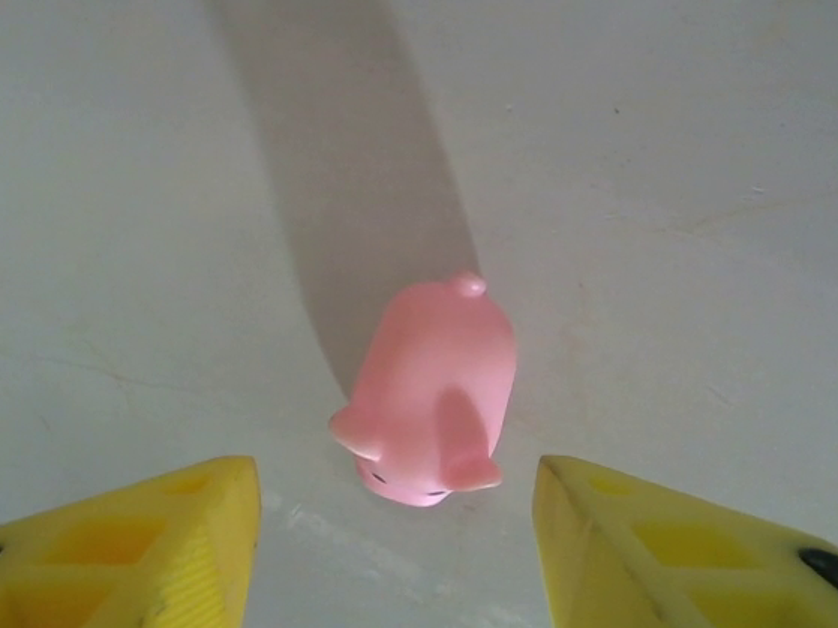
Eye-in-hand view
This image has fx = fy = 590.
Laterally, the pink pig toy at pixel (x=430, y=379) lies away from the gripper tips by 0.6cm right.
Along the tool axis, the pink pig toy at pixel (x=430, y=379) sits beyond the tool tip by 1.8cm.
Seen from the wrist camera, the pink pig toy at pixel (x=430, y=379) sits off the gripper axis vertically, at 0.8cm up.
